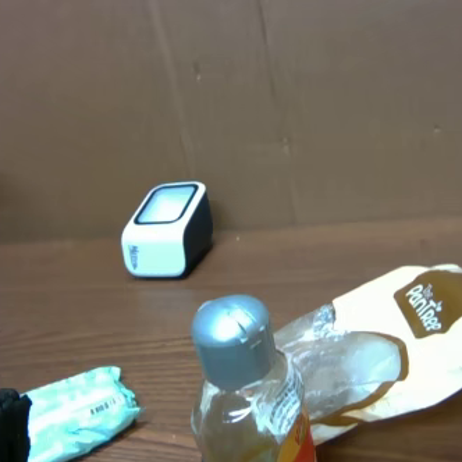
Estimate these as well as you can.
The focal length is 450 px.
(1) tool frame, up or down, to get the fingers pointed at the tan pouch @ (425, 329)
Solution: down
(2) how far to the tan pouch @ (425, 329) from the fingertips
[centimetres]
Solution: 21.8
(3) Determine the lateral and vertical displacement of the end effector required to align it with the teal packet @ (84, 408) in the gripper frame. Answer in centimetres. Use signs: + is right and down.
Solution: [-14.1, 18.5]
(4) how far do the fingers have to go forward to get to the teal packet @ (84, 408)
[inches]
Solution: 7.5
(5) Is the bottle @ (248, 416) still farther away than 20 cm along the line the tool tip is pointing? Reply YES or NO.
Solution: NO.
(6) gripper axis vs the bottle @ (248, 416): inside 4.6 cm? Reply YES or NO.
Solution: NO.
